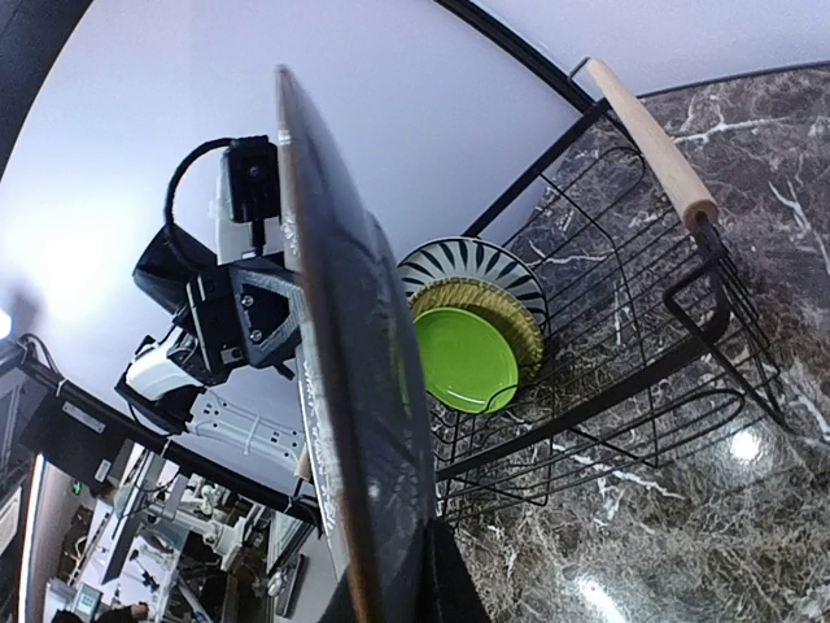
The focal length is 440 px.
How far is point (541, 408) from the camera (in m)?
0.48
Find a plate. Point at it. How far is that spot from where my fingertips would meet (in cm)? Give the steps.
Where the fingertips would meet: pixel (404, 537), depth ≈ 9.4 cm
Plate: pixel (459, 256), depth ≈ 51.0 cm
Forward = object depth - fingertip depth = 51.0 - 9.4 = 41.6 cm
Right of the fingertips ≈ 6.5 cm
Down from the fingertips ≈ -11.6 cm
Total distance = √(forward² + right² + down²) = √(41.6² + 6.5² + (-11.6)²) = 43.7 cm
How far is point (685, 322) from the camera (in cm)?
18.2
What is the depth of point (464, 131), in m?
0.75
